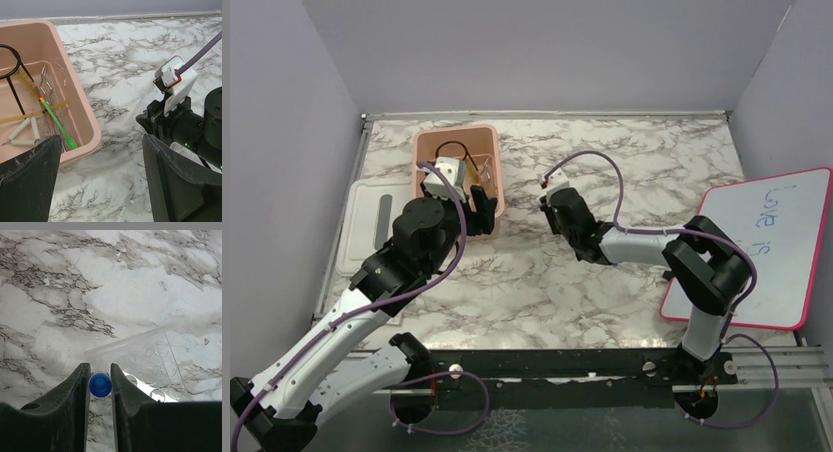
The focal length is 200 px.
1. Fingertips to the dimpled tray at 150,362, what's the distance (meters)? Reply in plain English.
0.078 m away.
